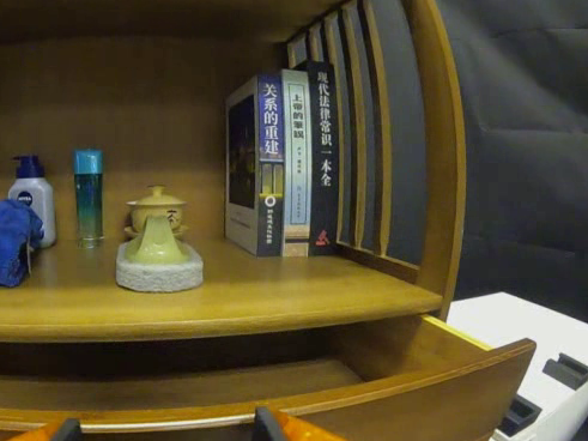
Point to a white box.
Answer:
[543,381]

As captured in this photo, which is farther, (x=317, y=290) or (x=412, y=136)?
(x=412, y=136)

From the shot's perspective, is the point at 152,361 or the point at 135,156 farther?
the point at 135,156

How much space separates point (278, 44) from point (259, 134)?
287 millimetres

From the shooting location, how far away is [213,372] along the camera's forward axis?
37.5 cm

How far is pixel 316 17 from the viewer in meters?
0.498

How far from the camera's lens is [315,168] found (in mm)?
467

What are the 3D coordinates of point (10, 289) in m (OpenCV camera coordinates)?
(-0.229, 0.062, 0.255)

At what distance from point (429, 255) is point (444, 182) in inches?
2.91

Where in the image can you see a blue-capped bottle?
(34,195)

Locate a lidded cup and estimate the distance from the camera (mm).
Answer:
(156, 204), 469 mm

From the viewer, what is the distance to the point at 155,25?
0.494 m

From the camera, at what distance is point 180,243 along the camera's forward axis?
34.7 centimetres

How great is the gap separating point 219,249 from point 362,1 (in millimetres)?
403

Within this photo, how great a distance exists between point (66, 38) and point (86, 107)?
14.3 centimetres

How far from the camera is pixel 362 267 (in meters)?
0.430

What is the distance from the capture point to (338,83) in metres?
0.468

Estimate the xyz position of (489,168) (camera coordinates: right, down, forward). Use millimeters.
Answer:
(630, -198, 1119)

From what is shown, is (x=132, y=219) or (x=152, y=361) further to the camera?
(x=132, y=219)

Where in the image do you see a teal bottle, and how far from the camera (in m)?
(89, 195), 0.452 m

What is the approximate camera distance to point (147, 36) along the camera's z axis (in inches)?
20.82
